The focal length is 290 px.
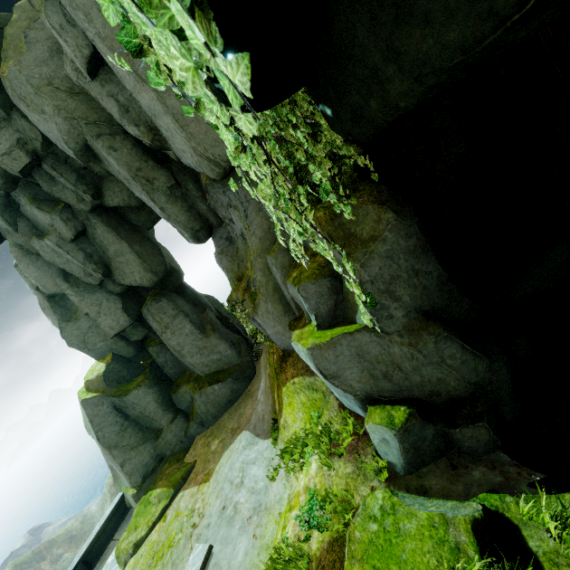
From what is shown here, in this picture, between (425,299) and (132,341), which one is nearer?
(425,299)

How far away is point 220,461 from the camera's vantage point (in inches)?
455

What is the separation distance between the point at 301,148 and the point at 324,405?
6.26 meters

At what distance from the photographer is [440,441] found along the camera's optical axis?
5251 millimetres

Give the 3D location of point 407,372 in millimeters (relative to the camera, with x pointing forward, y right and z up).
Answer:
(5406, 2287, -1626)

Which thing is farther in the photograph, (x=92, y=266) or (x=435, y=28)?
(x=92, y=266)

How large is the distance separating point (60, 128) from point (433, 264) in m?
10.9

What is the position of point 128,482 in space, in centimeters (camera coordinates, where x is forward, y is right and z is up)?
(1441, -780, -983)

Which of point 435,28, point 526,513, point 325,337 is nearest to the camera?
point 435,28

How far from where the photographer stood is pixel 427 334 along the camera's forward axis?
200 inches

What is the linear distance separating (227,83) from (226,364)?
15.6 m

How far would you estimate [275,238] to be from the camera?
8.17 m

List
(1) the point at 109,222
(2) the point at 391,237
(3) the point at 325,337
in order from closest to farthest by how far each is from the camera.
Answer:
(2) the point at 391,237 → (3) the point at 325,337 → (1) the point at 109,222

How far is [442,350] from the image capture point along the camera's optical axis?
16.7ft

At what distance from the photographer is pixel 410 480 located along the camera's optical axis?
518 cm

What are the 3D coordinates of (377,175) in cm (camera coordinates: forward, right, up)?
(591, 190, 225)

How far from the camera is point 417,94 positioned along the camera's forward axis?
2185 mm

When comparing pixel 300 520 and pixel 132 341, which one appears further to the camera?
pixel 132 341

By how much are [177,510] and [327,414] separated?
831cm

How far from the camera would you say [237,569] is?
732 cm

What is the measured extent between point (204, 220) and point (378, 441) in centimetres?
875

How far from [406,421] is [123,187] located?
12968 millimetres

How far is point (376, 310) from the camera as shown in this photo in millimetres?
5193
